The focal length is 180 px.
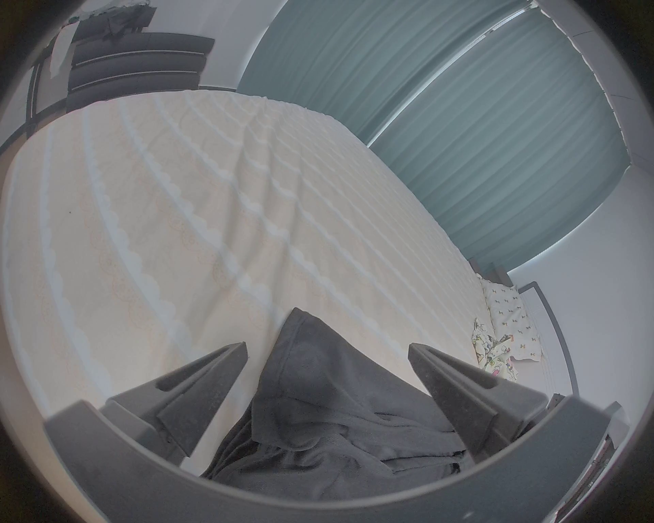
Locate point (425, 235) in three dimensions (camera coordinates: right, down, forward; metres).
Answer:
(0.414, -0.106, 0.670)

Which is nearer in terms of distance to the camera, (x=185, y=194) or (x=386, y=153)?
(x=185, y=194)

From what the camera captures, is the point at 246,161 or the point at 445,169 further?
the point at 445,169

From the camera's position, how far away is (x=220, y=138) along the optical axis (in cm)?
24.6

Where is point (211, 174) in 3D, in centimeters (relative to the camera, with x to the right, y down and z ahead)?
(-15.6, -11.8, 20.0)

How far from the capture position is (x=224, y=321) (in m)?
0.14

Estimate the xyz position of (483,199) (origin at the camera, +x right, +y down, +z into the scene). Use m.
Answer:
(1.311, -0.517, 1.112)

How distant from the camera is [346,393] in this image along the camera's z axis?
0.488 feet

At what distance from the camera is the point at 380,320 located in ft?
0.82

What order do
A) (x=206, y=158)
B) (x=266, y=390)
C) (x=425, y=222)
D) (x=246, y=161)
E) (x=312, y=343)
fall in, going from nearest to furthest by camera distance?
(x=266, y=390)
(x=312, y=343)
(x=206, y=158)
(x=246, y=161)
(x=425, y=222)

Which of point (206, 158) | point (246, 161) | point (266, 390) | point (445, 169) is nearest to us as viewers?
point (266, 390)

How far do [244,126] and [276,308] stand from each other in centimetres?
39.0

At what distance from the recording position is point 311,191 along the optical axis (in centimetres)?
31.8

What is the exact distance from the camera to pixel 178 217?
14.9 cm

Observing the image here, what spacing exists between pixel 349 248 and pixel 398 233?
0.25 meters

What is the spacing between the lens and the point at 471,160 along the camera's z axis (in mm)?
1002

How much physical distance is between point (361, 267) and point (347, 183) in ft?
0.87

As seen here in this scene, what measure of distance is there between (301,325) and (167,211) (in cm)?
18.5

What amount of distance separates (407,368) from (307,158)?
0.47 meters

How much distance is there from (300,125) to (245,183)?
0.46 meters

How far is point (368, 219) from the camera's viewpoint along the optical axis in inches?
15.78

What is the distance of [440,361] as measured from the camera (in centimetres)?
6.7

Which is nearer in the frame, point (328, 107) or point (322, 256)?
point (322, 256)
